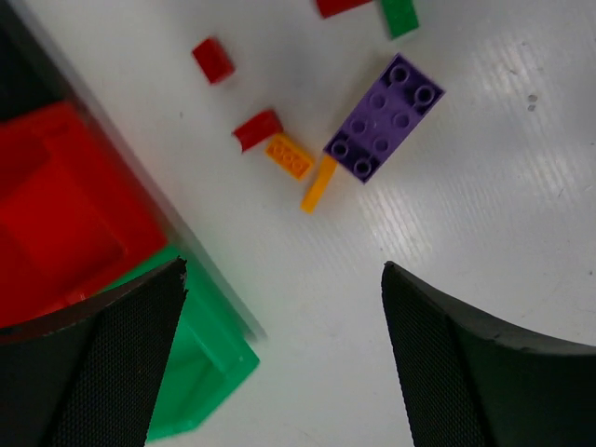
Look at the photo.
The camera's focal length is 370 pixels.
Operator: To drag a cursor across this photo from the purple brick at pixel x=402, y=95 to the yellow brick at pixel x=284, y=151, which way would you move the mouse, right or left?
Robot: Left.
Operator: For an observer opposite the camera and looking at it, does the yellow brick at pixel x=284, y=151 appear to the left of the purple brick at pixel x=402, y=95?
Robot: No.
